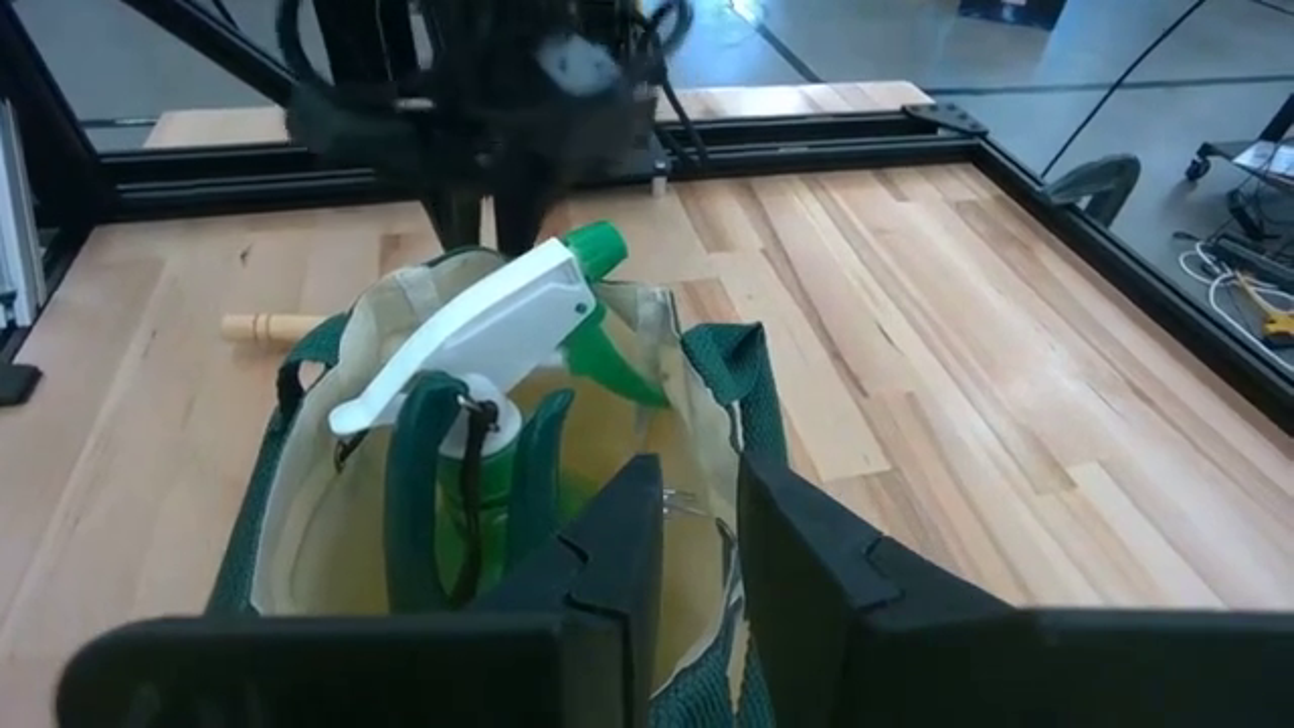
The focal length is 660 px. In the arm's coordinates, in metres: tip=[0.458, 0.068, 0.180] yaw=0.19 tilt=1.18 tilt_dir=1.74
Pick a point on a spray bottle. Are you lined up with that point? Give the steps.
Spray bottle: at (496, 332)
Where the gripper would land if lowered straight down: below the image
Error right in the image ≈ -0.050 m
Error up in the image ≈ 0.071 m
Image right, in the arm's axes = (cos(yaw), sin(yaw)) = (cos(0.19), sin(0.19)) = (0.982, 0.189)
Image up, in the arm's axes = (-sin(yaw), cos(yaw)) = (-0.189, 0.982)
Move = error right · image right + error up · image up = -0.050 · (0.982, 0.189) + 0.071 · (-0.189, 0.982) = (-0.063, 0.060) m
Target = tip + move = (0.458, 0.068) + (-0.063, 0.060) = (0.395, 0.128) m
Distance to move = √((-0.063)² + 0.060²) = 0.087 m
Lined up (within 0.02 m)? 0.087 ≥ 0.02, so no
